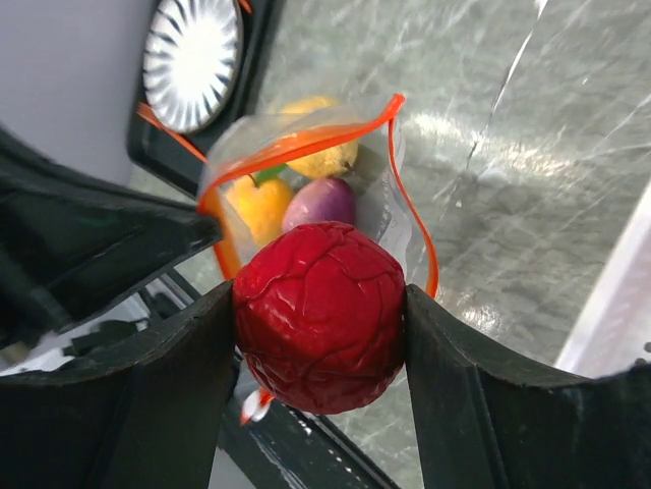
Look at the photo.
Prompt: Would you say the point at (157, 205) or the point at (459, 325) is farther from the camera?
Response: point at (157, 205)

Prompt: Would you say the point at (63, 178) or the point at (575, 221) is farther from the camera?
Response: point at (575, 221)

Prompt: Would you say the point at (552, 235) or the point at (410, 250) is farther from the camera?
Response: point at (410, 250)

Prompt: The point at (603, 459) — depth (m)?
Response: 0.042

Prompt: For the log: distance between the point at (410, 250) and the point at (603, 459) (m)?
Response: 0.319

